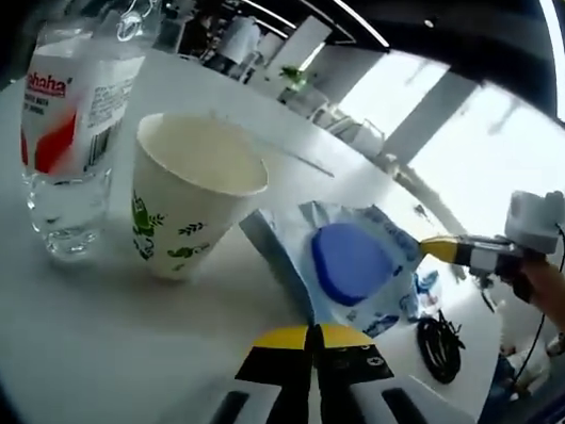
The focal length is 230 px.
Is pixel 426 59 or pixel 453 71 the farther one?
pixel 426 59

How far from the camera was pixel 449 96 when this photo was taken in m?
2.164

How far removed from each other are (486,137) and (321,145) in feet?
8.133

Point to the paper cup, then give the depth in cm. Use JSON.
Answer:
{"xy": [184, 190], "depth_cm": 7.8}

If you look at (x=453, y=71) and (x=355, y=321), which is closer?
(x=355, y=321)

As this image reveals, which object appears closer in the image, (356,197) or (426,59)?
(356,197)

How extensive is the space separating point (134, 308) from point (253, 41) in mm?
2766

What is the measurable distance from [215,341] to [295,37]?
5.867 meters

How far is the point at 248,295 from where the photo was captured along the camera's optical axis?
15.3 cm

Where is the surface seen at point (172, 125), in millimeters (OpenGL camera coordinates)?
(-62, 49, -109)

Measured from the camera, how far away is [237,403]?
48 mm

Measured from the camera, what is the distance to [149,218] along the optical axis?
0.091m

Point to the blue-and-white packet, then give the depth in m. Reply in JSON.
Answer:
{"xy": [294, 251], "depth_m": 0.176}

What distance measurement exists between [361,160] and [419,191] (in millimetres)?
1749

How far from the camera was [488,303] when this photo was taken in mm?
731

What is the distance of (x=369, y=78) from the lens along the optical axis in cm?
358.4

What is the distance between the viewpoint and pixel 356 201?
462mm

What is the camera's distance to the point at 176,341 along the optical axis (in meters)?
0.100

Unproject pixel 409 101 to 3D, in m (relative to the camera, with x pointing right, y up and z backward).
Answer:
(1.868, 1.728, -2.747)
